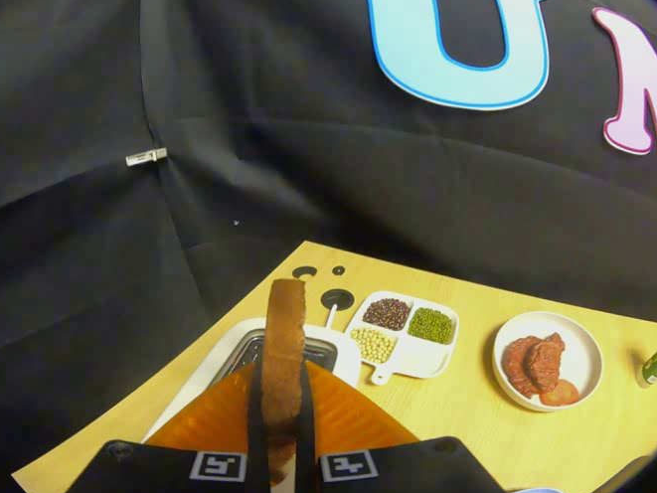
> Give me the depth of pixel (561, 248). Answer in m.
0.488 metres
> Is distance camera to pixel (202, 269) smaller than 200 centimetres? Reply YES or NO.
YES
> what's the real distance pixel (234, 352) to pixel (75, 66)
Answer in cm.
64.5 centimetres
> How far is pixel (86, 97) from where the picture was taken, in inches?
17.1 inches
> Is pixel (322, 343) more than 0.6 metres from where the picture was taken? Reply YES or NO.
NO
